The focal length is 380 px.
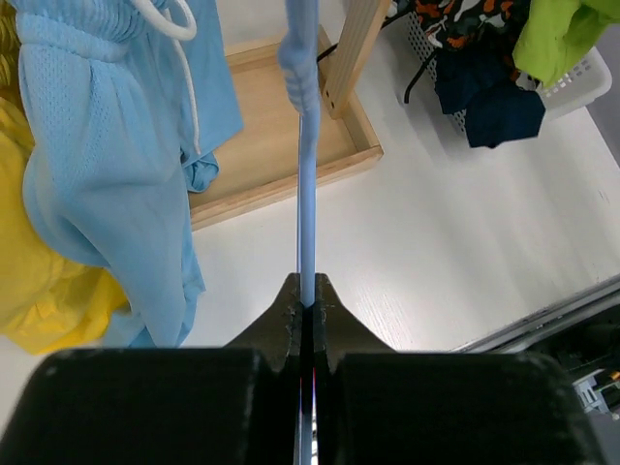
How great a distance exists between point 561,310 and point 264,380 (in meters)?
0.695

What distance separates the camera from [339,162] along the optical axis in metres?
0.543

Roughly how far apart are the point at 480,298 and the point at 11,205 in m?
0.586

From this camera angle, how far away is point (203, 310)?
0.512 metres

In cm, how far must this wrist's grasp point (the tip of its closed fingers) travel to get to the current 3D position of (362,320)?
41.6

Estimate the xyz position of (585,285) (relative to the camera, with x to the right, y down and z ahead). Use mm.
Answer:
(455, 87, 620)

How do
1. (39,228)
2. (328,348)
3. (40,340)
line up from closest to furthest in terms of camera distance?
(328,348), (39,228), (40,340)

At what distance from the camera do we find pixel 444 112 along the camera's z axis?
53.1cm

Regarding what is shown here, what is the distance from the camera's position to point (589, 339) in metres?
0.552

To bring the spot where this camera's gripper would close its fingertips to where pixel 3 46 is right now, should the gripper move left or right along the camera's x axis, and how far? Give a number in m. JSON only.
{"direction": "left", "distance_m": 0.143}

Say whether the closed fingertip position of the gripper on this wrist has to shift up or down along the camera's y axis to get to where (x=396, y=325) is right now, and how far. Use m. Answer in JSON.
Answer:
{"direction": "down", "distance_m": 0.116}

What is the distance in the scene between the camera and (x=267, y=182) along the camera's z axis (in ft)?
1.819

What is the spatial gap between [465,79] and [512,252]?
0.953 ft

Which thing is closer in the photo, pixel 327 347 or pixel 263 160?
pixel 327 347

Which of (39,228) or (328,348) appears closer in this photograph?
(328,348)

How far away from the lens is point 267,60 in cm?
61.0

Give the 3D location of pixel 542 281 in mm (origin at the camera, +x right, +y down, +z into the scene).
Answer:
(373, 78, 607)

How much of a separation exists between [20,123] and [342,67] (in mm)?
432

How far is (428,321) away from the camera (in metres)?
0.560

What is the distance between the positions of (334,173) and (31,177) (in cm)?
42.5

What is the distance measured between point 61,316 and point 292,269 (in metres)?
0.284

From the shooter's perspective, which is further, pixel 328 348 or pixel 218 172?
pixel 218 172

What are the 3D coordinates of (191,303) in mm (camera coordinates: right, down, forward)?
(-159, 91, 489)

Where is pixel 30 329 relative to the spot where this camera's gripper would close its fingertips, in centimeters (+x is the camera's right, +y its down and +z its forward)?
(-28.9, 8.2, 23.2)

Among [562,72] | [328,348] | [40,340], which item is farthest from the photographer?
[562,72]

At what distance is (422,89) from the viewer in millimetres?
655

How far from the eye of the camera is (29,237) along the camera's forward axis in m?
0.178
